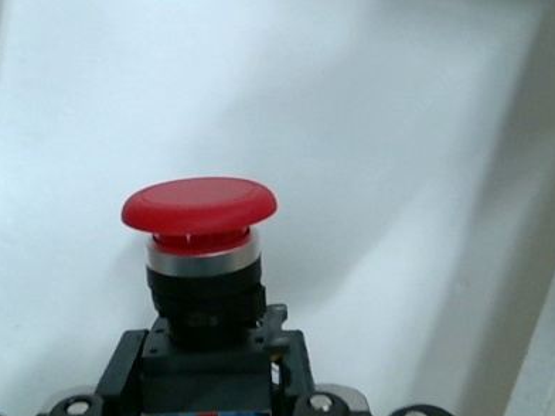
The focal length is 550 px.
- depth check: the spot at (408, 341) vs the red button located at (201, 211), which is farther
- The spot at (408, 341)
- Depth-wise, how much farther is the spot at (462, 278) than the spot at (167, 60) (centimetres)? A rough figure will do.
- 5 centimetres
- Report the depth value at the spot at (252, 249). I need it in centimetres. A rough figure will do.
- 14 centimetres
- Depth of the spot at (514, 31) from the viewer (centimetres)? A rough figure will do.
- 23 centimetres
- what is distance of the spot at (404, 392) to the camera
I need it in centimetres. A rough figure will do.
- 27 centimetres
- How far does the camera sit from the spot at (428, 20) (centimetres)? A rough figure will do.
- 22 centimetres
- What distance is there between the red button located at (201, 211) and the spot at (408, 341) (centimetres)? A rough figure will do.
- 16 centimetres
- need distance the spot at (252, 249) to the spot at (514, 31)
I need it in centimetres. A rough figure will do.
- 16 centimetres
